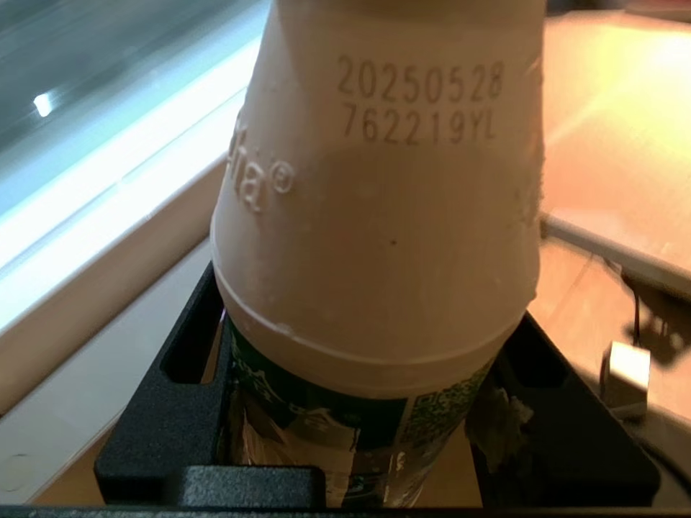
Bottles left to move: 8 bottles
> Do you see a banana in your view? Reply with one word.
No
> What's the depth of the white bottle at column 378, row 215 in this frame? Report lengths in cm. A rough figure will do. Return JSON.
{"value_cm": 6}
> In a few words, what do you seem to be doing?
Gripping a plastic bottle
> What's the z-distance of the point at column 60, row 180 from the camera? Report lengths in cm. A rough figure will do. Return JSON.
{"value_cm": 33}
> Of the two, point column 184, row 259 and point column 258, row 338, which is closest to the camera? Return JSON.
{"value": "point column 258, row 338"}
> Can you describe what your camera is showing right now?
A whitish plastic bottle with printed codes and a green label is held between black gripper jaws, with a bright window-like area on the left and a warmly lit surface on the right.
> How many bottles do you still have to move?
I still have 8 bottles to move.
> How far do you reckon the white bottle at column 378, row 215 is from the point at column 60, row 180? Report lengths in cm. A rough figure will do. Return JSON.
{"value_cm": 35}
